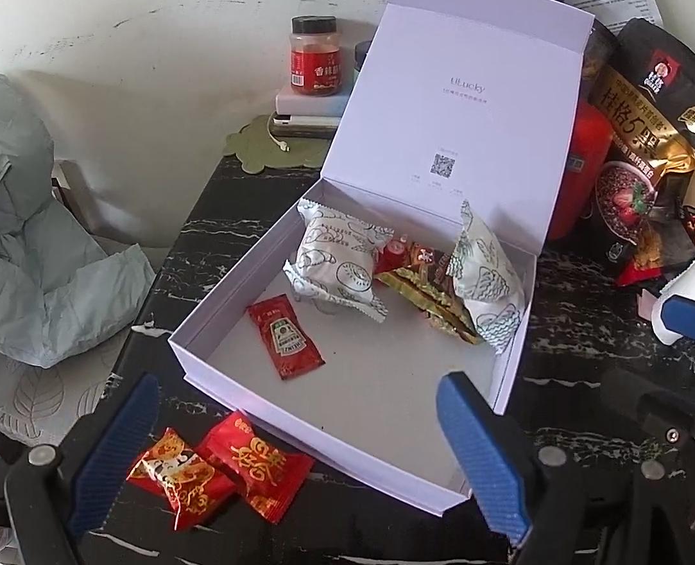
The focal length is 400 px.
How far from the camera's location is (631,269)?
36.9 cm

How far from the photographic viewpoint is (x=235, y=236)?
0.404m

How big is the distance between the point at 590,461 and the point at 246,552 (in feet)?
0.902

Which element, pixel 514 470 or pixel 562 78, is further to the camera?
pixel 562 78

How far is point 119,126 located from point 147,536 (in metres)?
0.677

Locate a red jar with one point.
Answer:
(314, 55)

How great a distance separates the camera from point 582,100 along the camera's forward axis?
13.56 inches

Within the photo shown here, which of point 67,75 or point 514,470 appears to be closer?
point 514,470

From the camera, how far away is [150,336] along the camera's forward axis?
316 mm

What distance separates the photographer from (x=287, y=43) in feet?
1.607

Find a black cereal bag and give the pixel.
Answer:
[650,139]

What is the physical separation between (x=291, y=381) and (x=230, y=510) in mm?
112

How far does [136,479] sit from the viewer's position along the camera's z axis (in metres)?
0.222

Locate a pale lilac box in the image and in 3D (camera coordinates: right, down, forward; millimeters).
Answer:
(344, 456), at (1, 109, 231)

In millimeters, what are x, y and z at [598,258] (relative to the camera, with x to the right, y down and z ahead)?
(308, -25, 411)

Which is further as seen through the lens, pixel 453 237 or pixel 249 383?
pixel 453 237

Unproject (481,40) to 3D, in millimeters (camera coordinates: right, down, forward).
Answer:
(146, -243, 334)

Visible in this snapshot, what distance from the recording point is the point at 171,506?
0.226 m

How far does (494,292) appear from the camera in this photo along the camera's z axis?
0.913ft

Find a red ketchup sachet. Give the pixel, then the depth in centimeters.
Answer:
(285,339), 31.4 centimeters

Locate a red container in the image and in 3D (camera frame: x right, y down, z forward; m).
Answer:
[583, 172], at (0.249, -0.109, 0.346)

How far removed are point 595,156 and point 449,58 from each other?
0.591 ft
